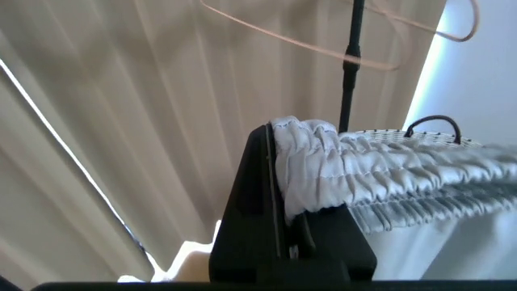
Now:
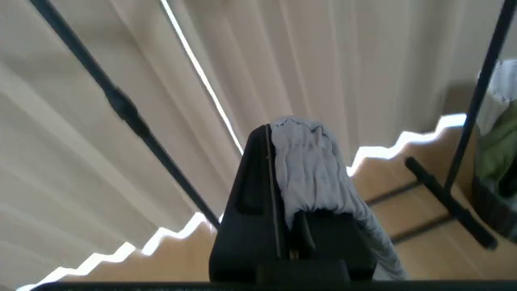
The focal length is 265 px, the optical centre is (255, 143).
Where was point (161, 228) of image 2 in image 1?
out of view
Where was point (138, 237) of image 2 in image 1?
out of view
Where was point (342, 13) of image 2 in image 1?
[221, 86]
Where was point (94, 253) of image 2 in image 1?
out of view
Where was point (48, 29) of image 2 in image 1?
out of view
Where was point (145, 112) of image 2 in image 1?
out of view
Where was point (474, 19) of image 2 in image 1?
[333, 96]
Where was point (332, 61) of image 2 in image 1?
[216, 128]
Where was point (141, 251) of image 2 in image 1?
out of view
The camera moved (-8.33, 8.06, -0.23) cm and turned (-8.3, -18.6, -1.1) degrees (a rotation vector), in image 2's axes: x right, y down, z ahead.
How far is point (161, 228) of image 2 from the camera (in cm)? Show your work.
In image 1: out of view, so can't triangulate
Depth by eye ≈ 115.1 cm
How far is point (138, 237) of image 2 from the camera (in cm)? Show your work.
In image 1: out of view, so can't triangulate
Depth by eye ≈ 115.3 cm
